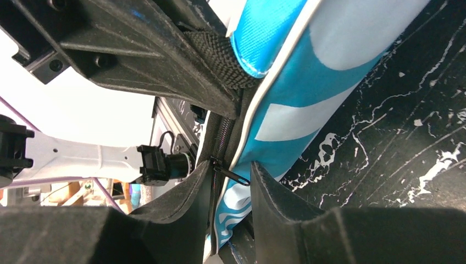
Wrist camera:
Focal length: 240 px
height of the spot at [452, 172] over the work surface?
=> Roughly 0.0 inches.
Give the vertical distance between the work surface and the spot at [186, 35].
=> Roughly 9.0 inches.
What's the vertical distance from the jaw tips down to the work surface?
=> Roughly 7.0 inches.
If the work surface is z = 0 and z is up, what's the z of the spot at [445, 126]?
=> Roughly 0.0 inches.
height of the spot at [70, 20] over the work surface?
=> Roughly 10.3 inches.
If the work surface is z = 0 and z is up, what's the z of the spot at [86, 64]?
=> Roughly 10.1 inches.
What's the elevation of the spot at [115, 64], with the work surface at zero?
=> Roughly 9.6 inches.
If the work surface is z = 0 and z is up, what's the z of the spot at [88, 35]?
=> Roughly 10.1 inches.
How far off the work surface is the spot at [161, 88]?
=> Roughly 9.0 inches.
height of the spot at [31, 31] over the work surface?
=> Roughly 10.9 inches.
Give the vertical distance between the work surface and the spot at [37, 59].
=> Roughly 10.8 inches.
